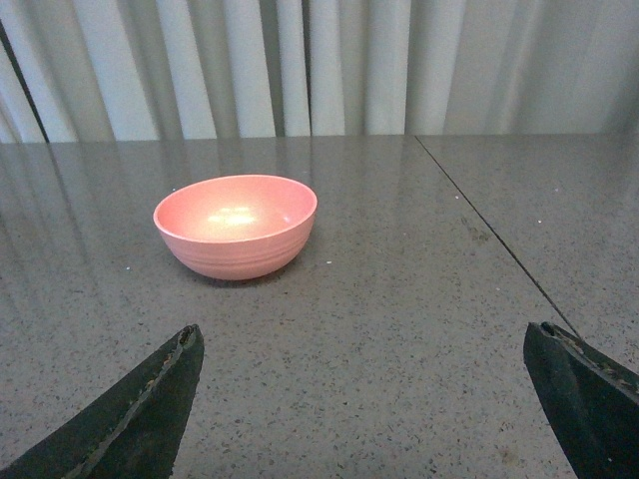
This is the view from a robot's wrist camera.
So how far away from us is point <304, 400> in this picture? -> Somewhere near 23.8 centimetres.
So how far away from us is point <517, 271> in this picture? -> Somewhere near 34.8 centimetres.
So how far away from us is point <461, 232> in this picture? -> Somewhere near 41.1 centimetres.
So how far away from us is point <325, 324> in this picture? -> Somewhere near 29.5 centimetres.
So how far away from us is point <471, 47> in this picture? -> Somewhere near 66.7 centimetres.
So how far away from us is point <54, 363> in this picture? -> Somewhere near 26.6 centimetres.
